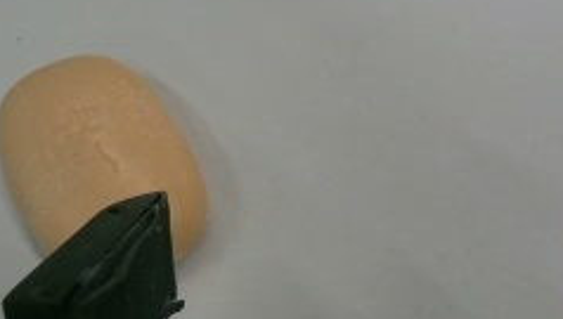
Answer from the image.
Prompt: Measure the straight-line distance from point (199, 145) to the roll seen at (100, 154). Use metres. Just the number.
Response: 0.043

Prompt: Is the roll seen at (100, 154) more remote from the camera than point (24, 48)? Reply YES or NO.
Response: NO

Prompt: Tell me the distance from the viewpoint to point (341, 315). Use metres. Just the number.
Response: 0.170

